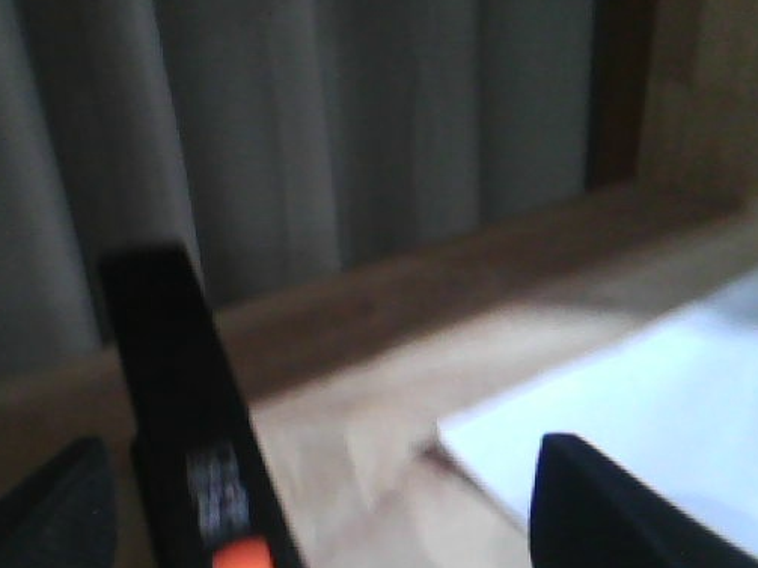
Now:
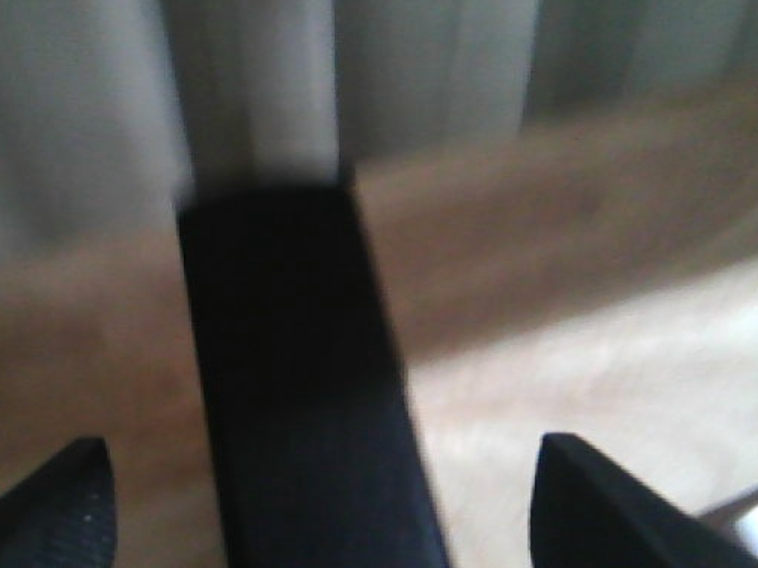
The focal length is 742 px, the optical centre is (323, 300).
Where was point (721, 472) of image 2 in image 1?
[434, 422]
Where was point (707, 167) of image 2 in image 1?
[439, 282]
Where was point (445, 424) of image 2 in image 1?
[273, 428]
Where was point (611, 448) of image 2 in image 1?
[372, 422]
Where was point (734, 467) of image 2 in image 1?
[442, 419]
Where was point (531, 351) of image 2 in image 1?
[327, 386]
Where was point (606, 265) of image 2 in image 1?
[374, 338]
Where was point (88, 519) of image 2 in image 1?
on the gripper
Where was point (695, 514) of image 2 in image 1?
[419, 444]
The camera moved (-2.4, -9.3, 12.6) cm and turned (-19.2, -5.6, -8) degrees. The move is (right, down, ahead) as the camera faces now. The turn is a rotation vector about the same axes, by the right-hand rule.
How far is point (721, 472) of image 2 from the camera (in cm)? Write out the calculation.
In image 1: (434, 422)
Lens distortion: small
With the camera's turn undone = (434, 422) rotated by (19.2, 5.6, 8) degrees = (509, 191)
Shift in y = 191 - 472 = -281 px
Pixels from centre = 191 - 300 = -109 px
Depth = (focal length * move down - pixels from centre * move ahead) / shift = (742 * (-9.3) - (-109) * 12.6) / (-281) = (-6900.6 - (-1373.4)) / (-281) = -5527.2 / (-281) = 19.7 cm
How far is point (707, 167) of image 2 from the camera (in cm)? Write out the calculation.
In image 1: (439, 282)
Lens distortion: small
With the camera's turn undone = (439, 282) rotated by (19.2, 5.6, 8) degrees = (545, 43)
Shift in x = 545 - 707 = -162 px
Pixels from centre = 545 - 323 = 222 px
Depth = (focal length * move right - pixels from centre * move ahead) / shift = (742 * (-2.4) - 222 * 12.6) / (-162) = (-1780.8 - 2797.2) / (-162) = -4578 / (-162) = 28.3 cm
